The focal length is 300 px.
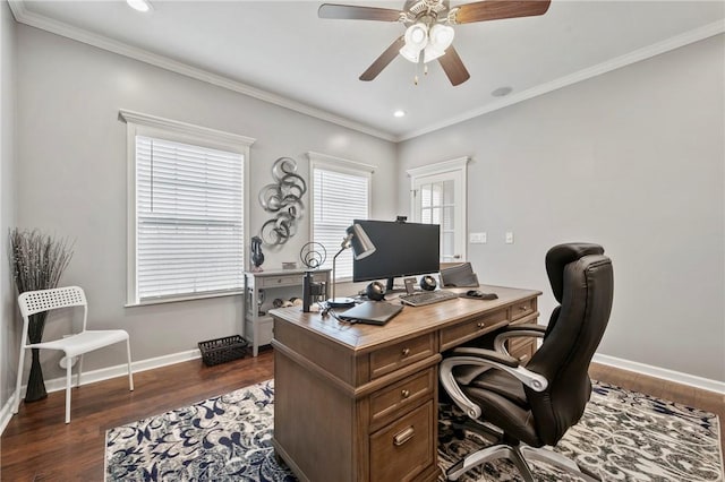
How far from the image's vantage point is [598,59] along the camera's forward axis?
2848 mm

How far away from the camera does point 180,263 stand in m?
2.96

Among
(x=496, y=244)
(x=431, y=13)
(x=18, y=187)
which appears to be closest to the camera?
(x=431, y=13)

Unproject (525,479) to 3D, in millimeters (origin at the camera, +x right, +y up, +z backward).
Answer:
(733, -1076, -1363)

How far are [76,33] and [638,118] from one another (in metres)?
4.88

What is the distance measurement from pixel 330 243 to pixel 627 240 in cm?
324

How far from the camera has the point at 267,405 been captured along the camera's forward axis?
219 cm

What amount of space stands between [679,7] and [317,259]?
3.94 metres

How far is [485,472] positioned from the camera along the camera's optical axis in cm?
154

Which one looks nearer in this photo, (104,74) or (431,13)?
(431,13)

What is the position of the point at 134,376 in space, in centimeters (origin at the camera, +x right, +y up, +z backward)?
(-199, -118, -264)

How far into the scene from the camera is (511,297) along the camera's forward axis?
201 centimetres

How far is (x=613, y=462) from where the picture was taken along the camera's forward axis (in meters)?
1.63

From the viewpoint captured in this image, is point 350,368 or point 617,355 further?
point 617,355

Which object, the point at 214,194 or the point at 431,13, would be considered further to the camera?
the point at 214,194

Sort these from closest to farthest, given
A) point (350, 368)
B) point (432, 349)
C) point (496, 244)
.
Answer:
point (350, 368) → point (432, 349) → point (496, 244)

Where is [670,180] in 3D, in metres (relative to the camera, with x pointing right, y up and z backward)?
(2.66, 0.52, -2.61)

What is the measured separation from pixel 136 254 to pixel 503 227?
390 cm

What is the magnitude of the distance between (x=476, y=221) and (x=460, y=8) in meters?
2.64

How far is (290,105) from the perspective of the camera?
3725 mm

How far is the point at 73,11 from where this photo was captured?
7.41 feet

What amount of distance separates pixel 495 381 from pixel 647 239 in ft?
7.83

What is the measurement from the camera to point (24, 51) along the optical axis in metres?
2.27
